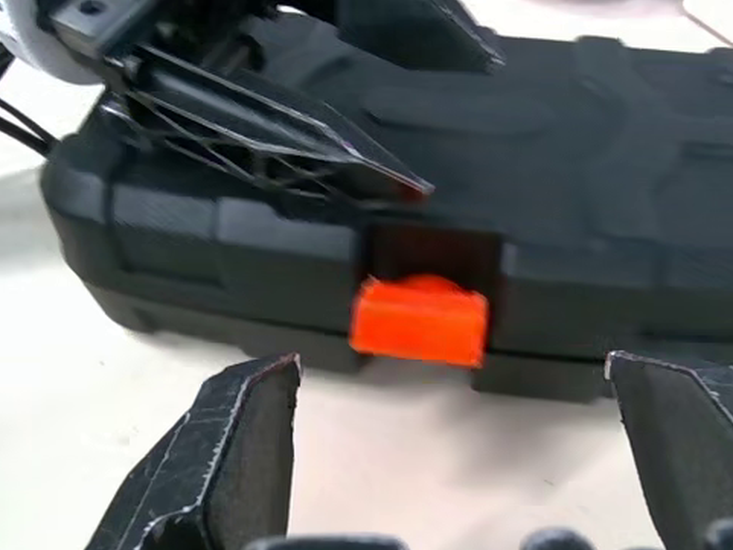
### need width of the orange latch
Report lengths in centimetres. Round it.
3 cm

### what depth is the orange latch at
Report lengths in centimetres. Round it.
15 cm

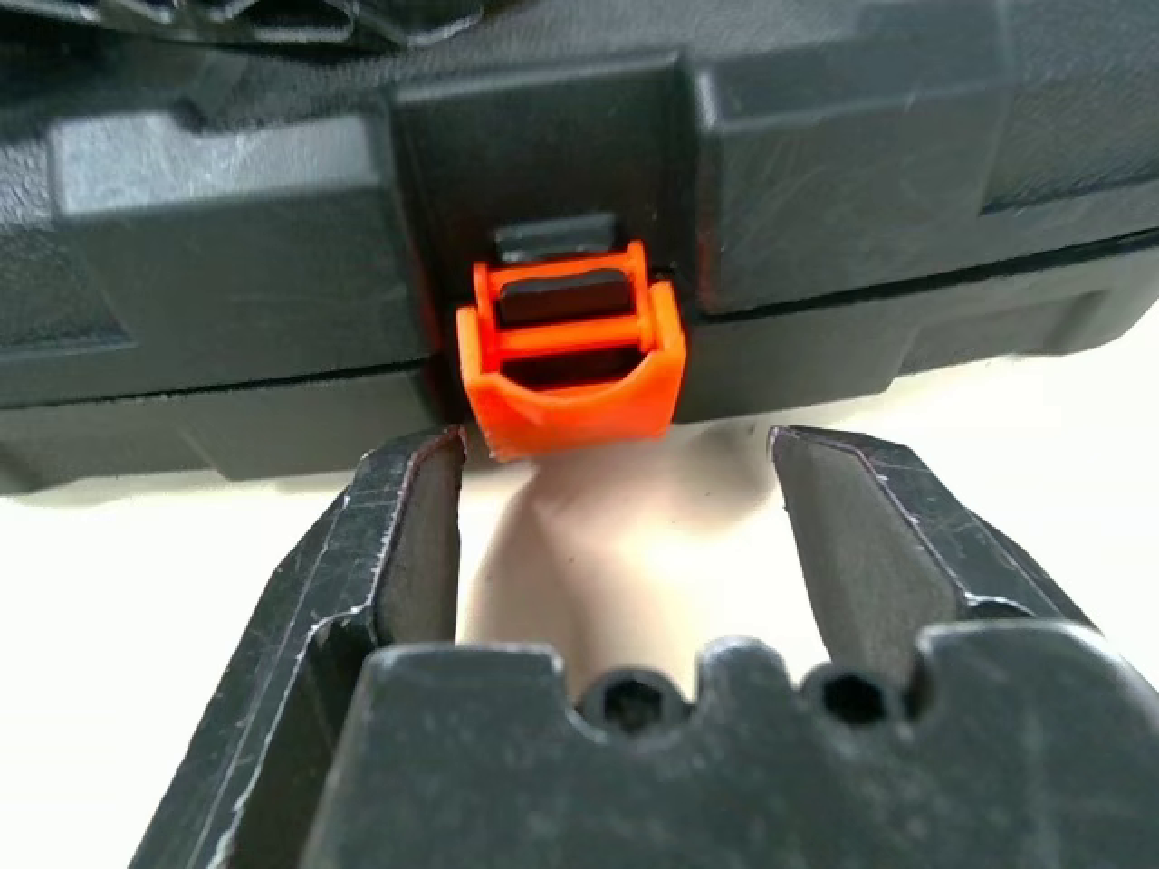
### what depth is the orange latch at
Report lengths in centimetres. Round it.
10 cm

